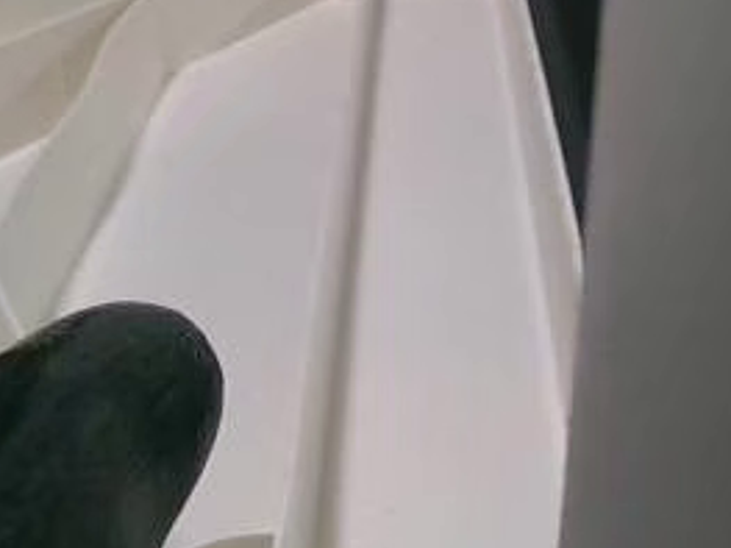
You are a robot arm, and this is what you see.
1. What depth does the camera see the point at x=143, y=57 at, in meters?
0.336
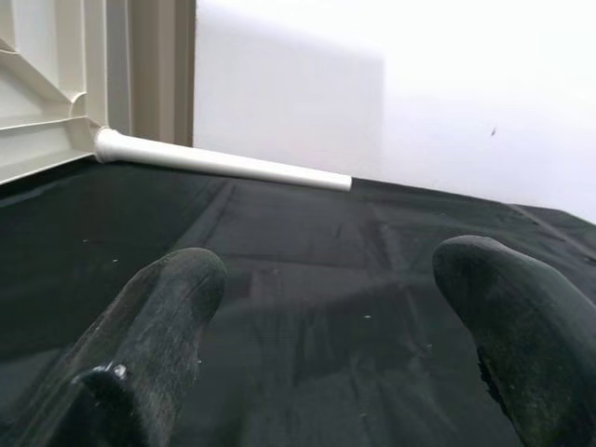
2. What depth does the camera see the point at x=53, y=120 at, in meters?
0.407
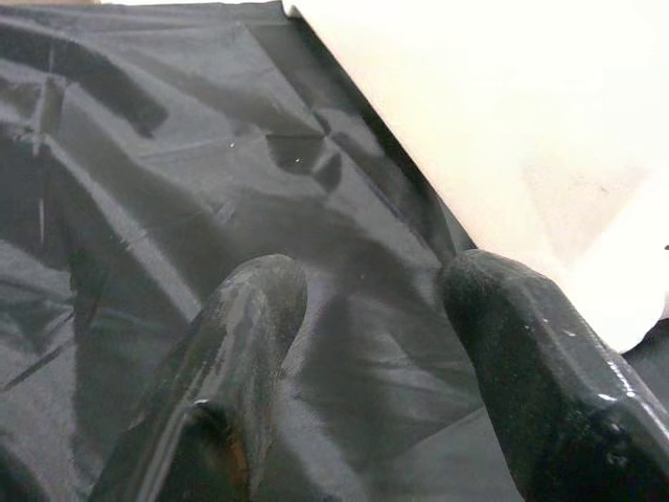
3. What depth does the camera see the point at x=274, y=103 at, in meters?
0.314
